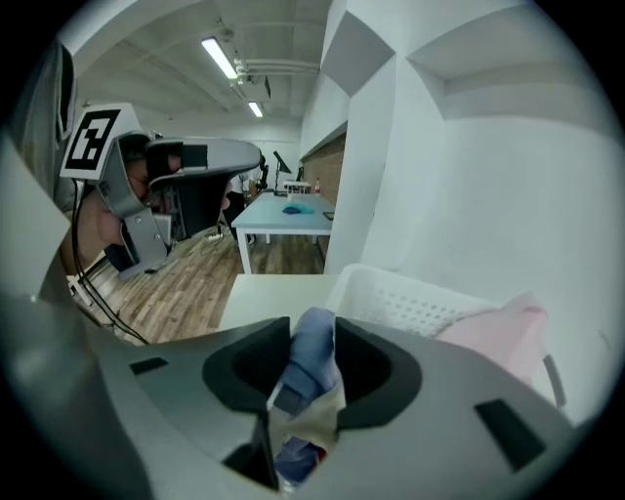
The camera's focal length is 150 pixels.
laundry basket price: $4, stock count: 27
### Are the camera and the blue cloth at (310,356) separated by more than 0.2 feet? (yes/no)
Yes.

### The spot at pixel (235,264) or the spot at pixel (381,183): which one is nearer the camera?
The spot at pixel (381,183).

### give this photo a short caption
gripper holding fabric by a basket

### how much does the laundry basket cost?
4 dollars

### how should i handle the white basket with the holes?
lift it by its rim with a steady grip and keep it level so nothing falls out.

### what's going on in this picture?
a gripper is holding some bluish fabric near a white plastic basket, with a long table and wood-look floor further back in the room.

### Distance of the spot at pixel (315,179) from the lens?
About 7.8 feet.

